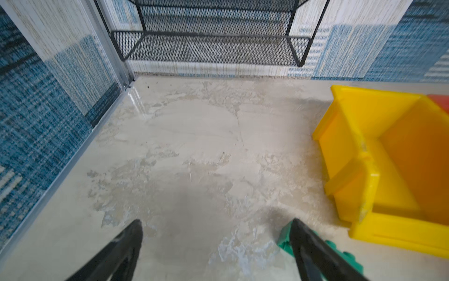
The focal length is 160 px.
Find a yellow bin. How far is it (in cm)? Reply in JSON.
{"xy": [381, 134], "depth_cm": 25.3}
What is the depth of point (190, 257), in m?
0.17
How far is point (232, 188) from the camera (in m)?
0.22
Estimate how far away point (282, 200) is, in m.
0.20
